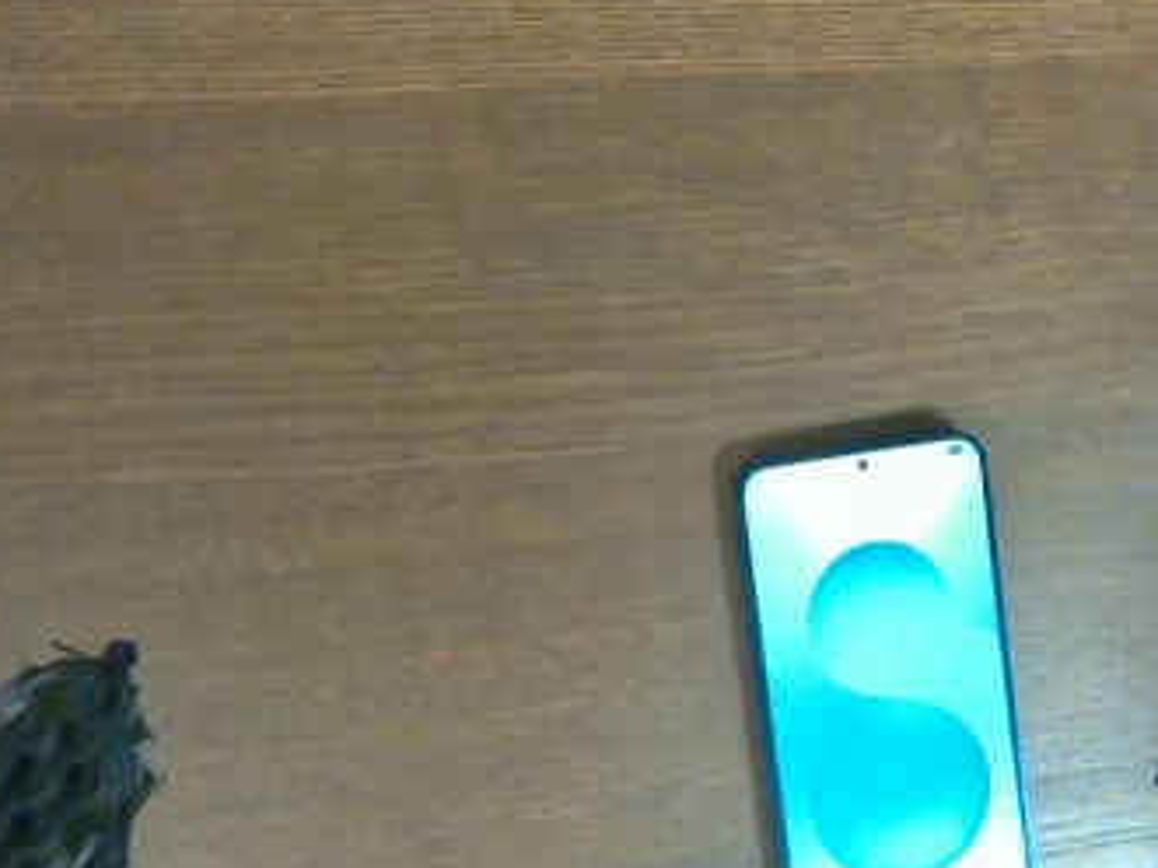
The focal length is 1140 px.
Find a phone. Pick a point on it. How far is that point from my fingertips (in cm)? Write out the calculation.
Where the fingertips would meet: pixel (672, 733), depth ~ 9.5 cm
Phone: pixel (872, 575), depth ~ 32.9 cm
Forward = object depth - fingertip depth = 32.9 - 9.5 = 23.4 cm
Right of the fingertips ~ 5.6 cm
Down from the fingertips ~ 3.7 cm
Distance = sqrt(forward**2 + right**2 + down**2) = sqrt(23.4**2 + 5.6**2 + 3.7**2) = 24.3 cm
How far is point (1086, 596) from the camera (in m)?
0.35
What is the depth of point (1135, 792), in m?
0.35
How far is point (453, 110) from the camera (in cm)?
31.8
